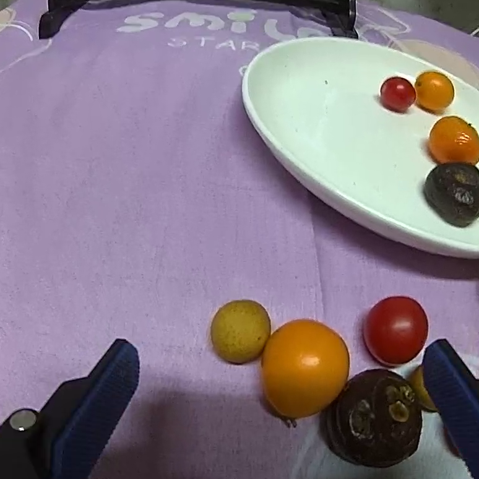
Which side of centre would the red tomato @ [394, 331] appear on in a copy of this photo wrongly mirrored left-to-right twice, left or right? Format: JSON
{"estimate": "right"}

Knock the orange @ [304, 359] into the red tomato @ [394, 331]: which way does the red tomato @ [394, 331] go on camera, left or right? Format: JSON
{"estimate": "right"}

